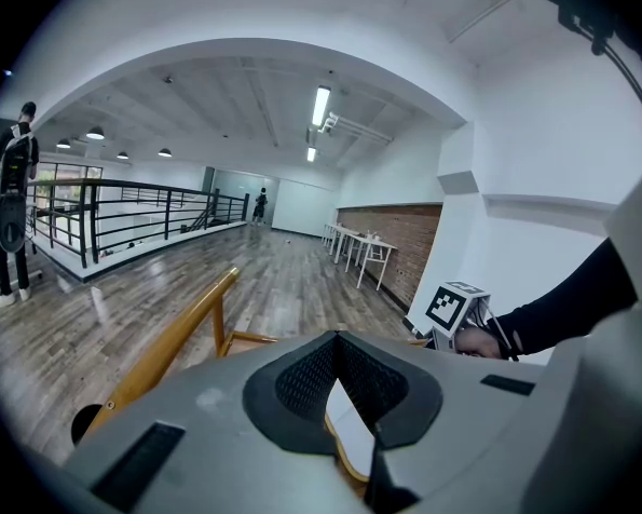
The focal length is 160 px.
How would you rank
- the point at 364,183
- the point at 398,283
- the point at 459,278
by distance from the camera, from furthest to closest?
the point at 364,183 → the point at 398,283 → the point at 459,278

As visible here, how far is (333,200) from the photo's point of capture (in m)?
5.531

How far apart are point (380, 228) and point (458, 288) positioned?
9.742 ft

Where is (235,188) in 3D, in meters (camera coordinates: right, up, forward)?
(-2.963, 2.335, 5.112)

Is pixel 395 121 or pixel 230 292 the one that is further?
pixel 395 121

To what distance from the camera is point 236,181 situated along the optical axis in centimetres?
504.4

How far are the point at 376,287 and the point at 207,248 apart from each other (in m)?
3.083

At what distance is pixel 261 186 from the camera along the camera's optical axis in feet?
17.242

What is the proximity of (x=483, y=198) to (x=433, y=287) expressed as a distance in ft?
3.047

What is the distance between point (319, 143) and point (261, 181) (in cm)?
236.7

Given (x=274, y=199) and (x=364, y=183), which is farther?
(x=274, y=199)

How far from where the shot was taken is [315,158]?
16.570 feet

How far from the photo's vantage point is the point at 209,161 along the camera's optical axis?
15.078 feet

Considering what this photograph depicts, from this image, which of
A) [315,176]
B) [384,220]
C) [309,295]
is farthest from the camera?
[315,176]

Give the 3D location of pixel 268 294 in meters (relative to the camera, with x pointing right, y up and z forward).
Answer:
(-0.601, -0.422, 1.811)

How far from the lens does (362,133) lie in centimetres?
263.7

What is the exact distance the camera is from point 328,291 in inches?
87.19

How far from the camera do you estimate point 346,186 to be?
511.2 cm

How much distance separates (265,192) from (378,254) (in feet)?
14.869

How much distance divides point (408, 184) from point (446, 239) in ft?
3.886

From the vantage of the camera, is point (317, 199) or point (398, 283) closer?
point (398, 283)

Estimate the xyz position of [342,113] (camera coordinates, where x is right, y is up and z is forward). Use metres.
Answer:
(0.387, 2.898, 2.655)

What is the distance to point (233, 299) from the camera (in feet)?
5.055
